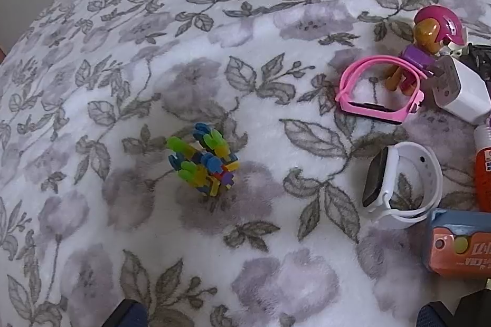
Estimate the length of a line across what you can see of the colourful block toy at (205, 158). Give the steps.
Real span ≈ 3.7 cm
Opposite edges: (179, 177), (227, 143)
Apparent span = √((227 − 179)² + (177 − 143)²) = 59 px
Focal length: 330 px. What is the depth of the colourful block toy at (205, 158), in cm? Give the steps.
Depth = focal length × real span / apparent span = 330 × 3.7 / 59 = 20.7 cm
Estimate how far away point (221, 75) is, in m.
0.27
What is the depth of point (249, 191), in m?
0.22
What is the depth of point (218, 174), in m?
0.20
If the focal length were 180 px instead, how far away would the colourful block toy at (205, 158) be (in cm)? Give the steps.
Depth = focal length × real span / apparent span = 180 × 3.7 / 59 = 11.3 cm
